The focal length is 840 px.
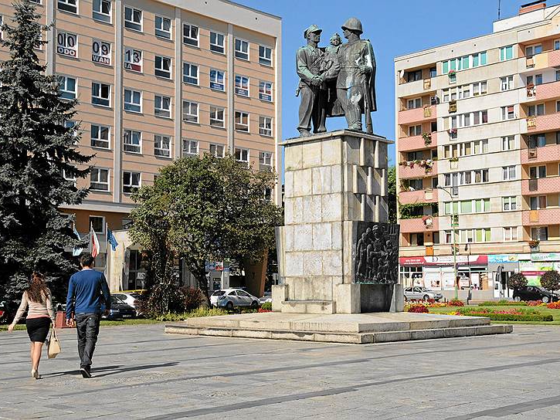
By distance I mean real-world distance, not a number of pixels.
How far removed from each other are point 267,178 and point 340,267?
29.7 m

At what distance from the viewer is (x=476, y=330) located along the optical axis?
22880mm

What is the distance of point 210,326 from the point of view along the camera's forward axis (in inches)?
928

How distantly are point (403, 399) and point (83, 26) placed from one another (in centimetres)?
5161

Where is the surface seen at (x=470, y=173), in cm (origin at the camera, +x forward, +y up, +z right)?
(7885, 342, 1771)

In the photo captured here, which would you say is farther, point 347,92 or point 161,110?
point 161,110

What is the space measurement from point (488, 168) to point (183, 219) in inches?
1583

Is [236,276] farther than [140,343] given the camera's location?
Yes

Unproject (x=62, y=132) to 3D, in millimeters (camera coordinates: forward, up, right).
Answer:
(35140, 3244, -9069)

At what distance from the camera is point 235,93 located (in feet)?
223

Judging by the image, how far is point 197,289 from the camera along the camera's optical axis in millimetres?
40579

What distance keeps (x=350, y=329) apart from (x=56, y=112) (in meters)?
19.6

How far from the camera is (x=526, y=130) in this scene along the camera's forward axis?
74.1 metres

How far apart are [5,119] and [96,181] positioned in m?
23.8

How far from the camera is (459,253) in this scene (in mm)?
78524

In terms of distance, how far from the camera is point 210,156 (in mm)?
50046

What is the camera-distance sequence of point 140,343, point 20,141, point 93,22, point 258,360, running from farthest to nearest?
point 93,22
point 20,141
point 140,343
point 258,360

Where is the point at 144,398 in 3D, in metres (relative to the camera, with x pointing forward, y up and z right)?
(10.79, -2.42, -1.73)

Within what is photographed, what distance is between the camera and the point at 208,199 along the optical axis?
47297mm

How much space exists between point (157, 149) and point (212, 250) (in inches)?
709

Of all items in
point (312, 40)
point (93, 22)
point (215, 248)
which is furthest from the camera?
point (93, 22)

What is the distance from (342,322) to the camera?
66.3ft

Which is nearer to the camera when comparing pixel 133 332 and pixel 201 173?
pixel 133 332
